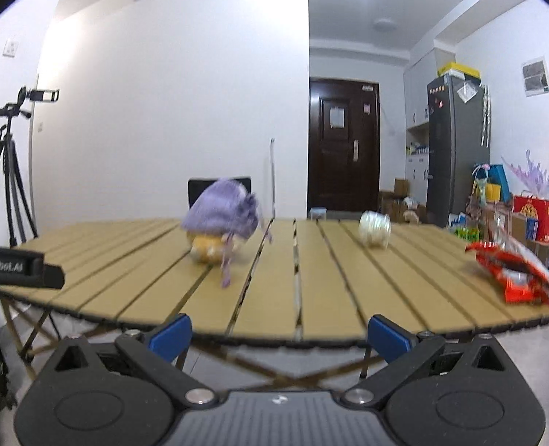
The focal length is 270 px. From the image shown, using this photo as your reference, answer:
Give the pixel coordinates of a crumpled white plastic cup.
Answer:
(374, 229)

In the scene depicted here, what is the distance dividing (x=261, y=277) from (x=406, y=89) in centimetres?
447.5

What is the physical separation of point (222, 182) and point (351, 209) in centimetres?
394.6

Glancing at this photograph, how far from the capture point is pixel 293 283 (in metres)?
0.312

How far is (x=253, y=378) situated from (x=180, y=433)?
0.845 meters

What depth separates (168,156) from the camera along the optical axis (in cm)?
190.1

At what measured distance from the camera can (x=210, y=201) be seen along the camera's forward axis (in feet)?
1.209

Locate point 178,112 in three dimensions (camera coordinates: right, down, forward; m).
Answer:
(-0.718, -0.843, 1.838)

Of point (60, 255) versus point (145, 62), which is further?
point (145, 62)

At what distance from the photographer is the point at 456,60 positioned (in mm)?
2437

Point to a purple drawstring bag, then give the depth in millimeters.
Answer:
[222,210], 349 millimeters

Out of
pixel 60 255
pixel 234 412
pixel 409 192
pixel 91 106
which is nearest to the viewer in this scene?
pixel 234 412

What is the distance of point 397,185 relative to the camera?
395.3 centimetres

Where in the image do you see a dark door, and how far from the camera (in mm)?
(344, 146), 3991 mm

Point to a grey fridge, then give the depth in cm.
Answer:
(457, 146), 215.3 cm

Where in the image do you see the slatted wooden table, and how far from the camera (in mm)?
[335, 274], 341 mm

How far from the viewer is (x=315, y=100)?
3.918 m

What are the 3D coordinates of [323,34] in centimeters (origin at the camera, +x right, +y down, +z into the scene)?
(71.2, -291.6, 335.6)

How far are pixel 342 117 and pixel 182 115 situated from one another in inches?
111.20

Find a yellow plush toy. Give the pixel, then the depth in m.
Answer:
[207,250], 0.350 m

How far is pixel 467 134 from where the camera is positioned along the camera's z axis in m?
2.115

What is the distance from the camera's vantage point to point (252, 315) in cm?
23.8

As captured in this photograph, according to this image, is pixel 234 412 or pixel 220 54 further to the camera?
pixel 220 54
